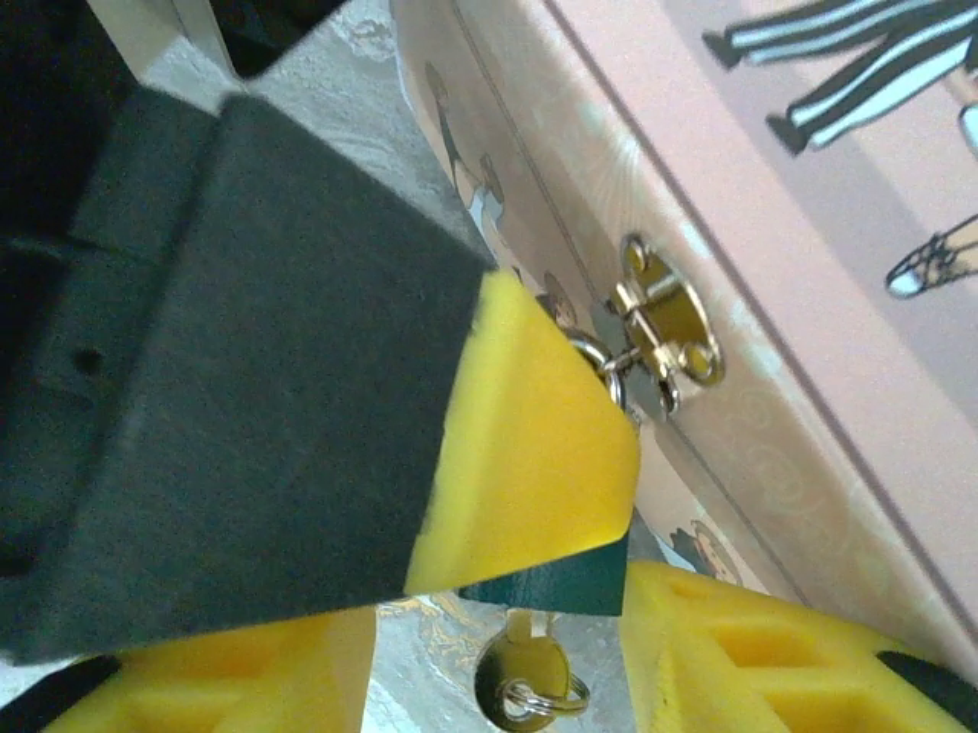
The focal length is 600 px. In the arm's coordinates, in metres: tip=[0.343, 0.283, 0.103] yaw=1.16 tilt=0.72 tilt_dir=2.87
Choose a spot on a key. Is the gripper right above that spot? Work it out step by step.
Key: pixel (523, 684)
Where the gripper would land: (497, 592)
Offset right in the image ≈ 0.004 m
Offset up in the image ≈ -0.014 m
Image right, in the arm's axes = (cos(yaw), sin(yaw)) = (cos(1.16), sin(1.16)) = (0.399, 0.917)
Image up, in the arm's axes = (-sin(yaw), cos(yaw)) = (-0.917, 0.399)
Move = offset right × image right + offset up × image up = 0.004 × (0.399, 0.917) + (-0.014) × (-0.917, 0.399) = (0.014, -0.002) m
New position = tip + move = (0.343, 0.283) + (0.014, -0.002) = (0.357, 0.281) m
Distance to move = √(0.014² + (-0.002)²) = 0.014 m
Lined up (within 0.02 m)? 0.014 < 0.02, so yes
